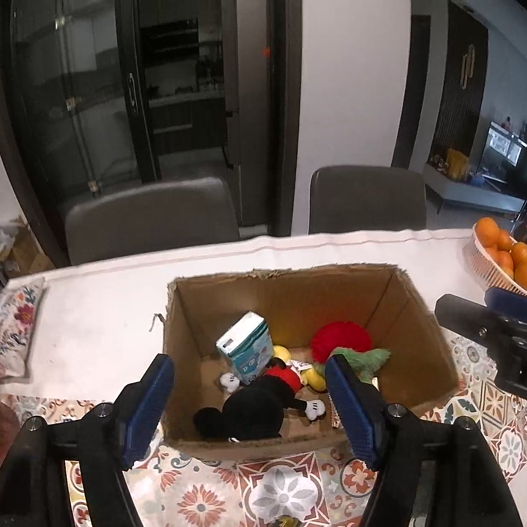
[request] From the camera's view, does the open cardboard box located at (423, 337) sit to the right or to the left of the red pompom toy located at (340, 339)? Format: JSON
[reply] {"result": "right"}
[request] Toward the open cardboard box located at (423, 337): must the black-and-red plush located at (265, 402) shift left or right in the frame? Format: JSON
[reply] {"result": "right"}
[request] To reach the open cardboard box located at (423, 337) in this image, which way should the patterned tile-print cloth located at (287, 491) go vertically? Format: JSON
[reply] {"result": "up"}
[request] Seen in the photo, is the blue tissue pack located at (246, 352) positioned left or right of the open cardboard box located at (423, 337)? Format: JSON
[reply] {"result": "left"}
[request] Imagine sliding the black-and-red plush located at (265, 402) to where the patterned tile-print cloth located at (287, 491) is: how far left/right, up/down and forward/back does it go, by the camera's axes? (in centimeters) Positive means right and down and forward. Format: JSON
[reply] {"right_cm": 2.7, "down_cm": 11.3, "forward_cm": -1.5}
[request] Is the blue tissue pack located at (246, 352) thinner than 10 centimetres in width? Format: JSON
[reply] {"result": true}
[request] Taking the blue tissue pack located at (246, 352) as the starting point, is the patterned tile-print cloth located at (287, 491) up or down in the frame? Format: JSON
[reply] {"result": "down"}
